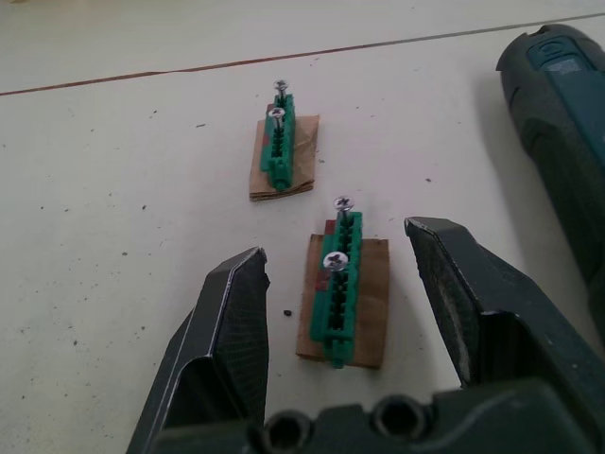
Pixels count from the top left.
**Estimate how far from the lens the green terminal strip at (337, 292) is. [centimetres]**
approximately 9.5 centimeters

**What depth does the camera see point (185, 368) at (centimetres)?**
approximately 6.2 centimeters

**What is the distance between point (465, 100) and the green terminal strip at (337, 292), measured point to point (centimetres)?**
approximately 12.3 centimeters

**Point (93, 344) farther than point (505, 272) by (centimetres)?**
approximately 4.6 centimeters

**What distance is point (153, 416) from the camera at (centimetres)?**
approximately 5.8 centimeters

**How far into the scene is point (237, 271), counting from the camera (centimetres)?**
approximately 9.3 centimeters

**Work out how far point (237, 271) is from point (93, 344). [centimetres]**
approximately 5.7 centimeters

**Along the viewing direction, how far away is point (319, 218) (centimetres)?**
approximately 13.1 centimeters

